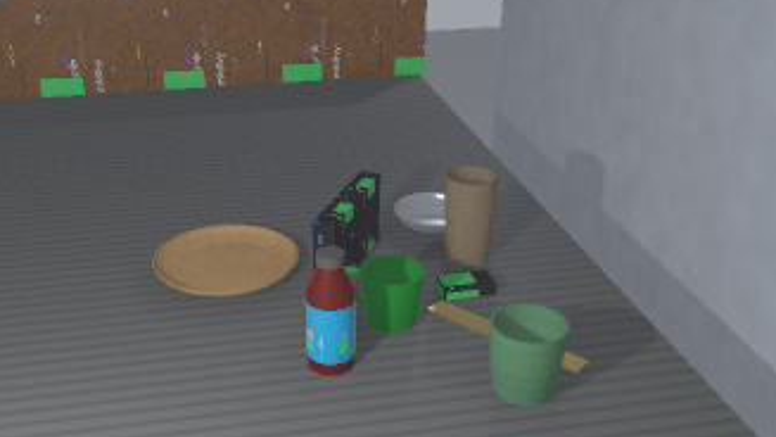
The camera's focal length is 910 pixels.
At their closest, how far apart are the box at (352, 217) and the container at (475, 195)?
10 cm
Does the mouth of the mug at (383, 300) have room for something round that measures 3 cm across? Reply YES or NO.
YES
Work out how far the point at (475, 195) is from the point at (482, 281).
11 cm
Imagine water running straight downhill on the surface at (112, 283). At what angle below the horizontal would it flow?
0 degrees
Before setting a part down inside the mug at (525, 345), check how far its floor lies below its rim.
8 cm
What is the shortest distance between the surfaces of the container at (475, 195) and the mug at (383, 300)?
12 cm
